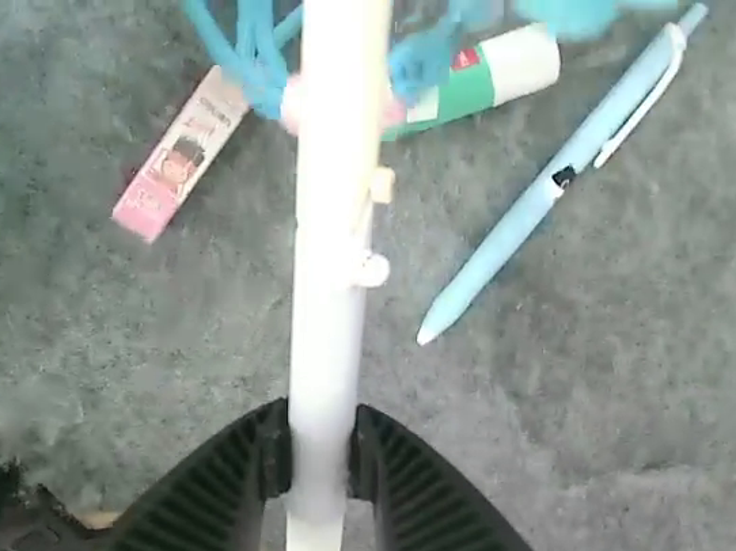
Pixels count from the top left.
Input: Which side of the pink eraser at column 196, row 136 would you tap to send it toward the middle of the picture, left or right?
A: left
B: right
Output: A
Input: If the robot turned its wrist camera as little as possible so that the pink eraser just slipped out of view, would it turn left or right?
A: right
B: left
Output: A
